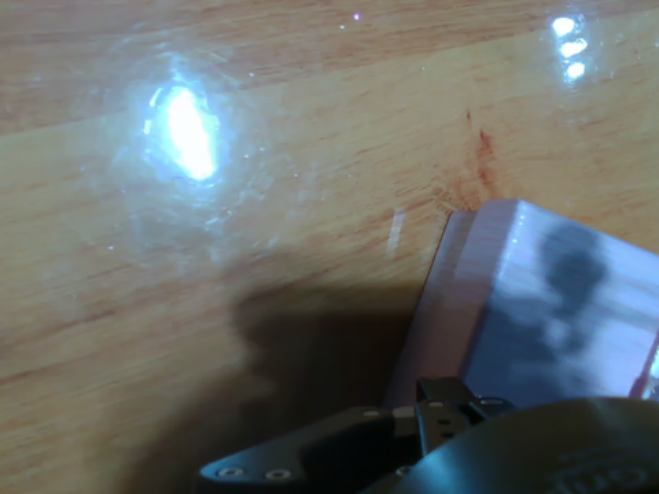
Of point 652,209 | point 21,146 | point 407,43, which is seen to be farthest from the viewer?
point 652,209

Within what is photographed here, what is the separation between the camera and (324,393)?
0.291 m

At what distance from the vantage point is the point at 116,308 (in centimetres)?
27.3

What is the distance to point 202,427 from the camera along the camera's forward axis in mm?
281

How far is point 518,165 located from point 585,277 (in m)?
0.094

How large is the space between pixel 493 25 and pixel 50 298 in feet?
0.778

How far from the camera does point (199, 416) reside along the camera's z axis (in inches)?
11.06

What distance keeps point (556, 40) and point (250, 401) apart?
22.6cm

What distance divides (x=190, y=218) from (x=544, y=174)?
6.75 inches

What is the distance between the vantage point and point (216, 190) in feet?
0.912

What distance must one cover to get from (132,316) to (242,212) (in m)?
0.066

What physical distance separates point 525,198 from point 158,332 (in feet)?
0.606

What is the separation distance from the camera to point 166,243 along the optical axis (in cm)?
27.5

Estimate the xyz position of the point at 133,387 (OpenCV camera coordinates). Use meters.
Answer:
(-0.086, 0.062, 0.275)

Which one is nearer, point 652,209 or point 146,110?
point 146,110

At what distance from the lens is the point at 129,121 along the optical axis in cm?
27.0

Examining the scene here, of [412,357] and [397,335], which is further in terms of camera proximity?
[397,335]

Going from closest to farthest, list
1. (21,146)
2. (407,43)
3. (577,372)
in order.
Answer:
(577,372) → (21,146) → (407,43)

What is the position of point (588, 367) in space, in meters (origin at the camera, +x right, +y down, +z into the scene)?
(0.094, 0.044, 0.225)

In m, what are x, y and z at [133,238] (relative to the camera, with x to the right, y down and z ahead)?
(-0.086, -0.004, 0.273)

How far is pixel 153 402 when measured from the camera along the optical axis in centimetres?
27.7

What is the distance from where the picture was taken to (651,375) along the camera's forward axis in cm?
22.9

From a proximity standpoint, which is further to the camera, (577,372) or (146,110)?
(146,110)
